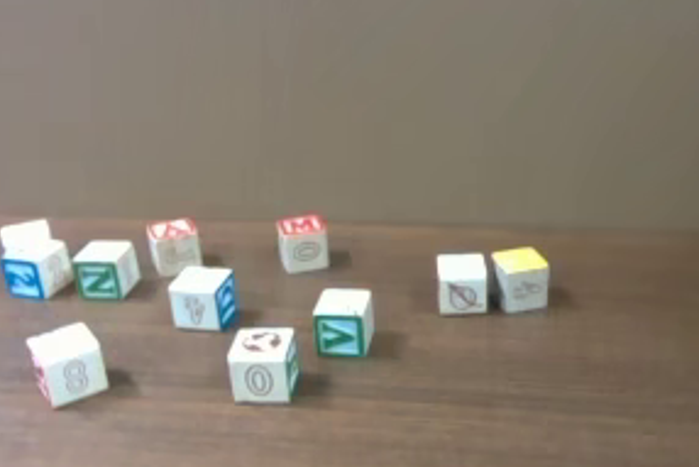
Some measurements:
- How broad is the cat-picture cube near 201,289?
a. 3.9 cm b. 2.0 cm
- a
- How far away from the viewer does the cat-picture cube near 201,289 sit?
a. 48.4 cm b. 89.6 cm
- a
